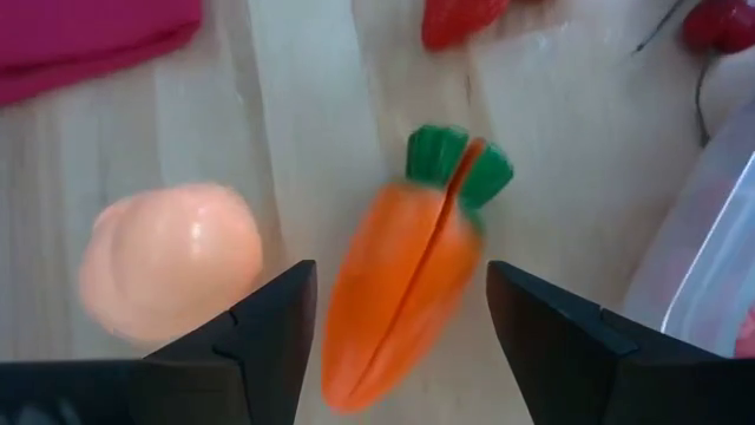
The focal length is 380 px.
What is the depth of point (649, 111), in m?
0.146
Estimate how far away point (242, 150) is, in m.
0.165
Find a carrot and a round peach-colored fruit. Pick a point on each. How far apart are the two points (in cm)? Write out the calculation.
Carrot: at (406, 278), depth ≈ 11.3 cm
Round peach-colored fruit: at (171, 260), depth ≈ 12.7 cm
Gap across the image ≈ 7.7 cm
Depth gap = 12.7 - 11.3 = 1.4 cm
Straight-line distance = √(gap across the image² + depth gap²) = √(7.7² + 1.4²) = 7.8 cm
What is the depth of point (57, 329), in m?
0.164
